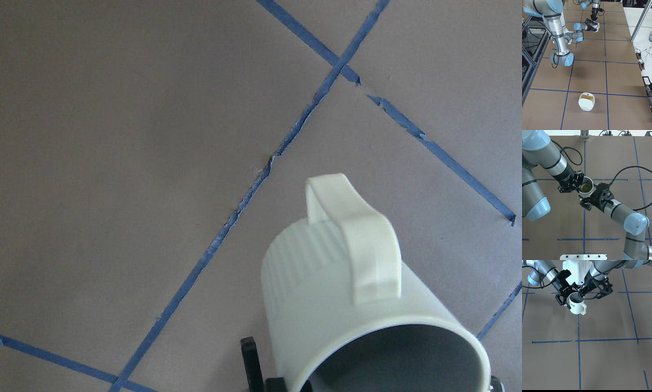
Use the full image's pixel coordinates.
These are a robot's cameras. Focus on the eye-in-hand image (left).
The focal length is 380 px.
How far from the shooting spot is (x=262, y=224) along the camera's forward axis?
38.8 cm

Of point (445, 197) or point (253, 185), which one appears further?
point (445, 197)

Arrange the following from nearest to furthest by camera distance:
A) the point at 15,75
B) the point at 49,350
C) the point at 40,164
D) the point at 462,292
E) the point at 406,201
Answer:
the point at 15,75
the point at 40,164
the point at 49,350
the point at 406,201
the point at 462,292

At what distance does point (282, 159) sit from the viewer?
374mm

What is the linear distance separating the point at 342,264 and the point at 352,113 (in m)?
0.243

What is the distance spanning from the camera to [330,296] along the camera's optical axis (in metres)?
0.163

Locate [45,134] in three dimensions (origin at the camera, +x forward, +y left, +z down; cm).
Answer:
(31.7, 18.1, -5.3)

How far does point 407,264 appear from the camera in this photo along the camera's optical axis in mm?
450

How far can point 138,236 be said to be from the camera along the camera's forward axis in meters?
0.360

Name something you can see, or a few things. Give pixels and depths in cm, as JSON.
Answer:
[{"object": "handle", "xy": [359, 245], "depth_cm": 16.1}]

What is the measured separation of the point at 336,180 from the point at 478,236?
0.352m

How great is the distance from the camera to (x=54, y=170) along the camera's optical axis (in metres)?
0.326

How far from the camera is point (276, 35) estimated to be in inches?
13.36

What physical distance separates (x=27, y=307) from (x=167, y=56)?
263mm

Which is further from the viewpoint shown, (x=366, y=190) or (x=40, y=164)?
(x=366, y=190)

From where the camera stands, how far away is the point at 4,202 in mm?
323

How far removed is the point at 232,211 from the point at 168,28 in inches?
6.77

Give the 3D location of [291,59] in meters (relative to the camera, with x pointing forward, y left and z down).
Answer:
(0.349, -0.028, -0.127)
